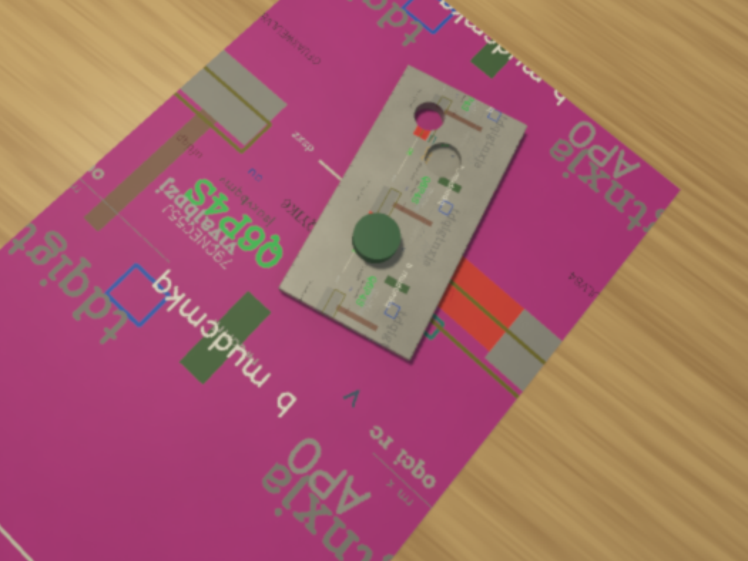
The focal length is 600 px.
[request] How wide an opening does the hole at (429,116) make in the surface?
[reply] 2 cm
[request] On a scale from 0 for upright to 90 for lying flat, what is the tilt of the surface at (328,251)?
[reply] 90 deg
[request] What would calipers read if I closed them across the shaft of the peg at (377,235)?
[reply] 3 cm
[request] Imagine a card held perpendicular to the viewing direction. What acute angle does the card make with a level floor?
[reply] 12 deg
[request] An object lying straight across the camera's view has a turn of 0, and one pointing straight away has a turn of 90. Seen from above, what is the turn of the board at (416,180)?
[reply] 62 deg
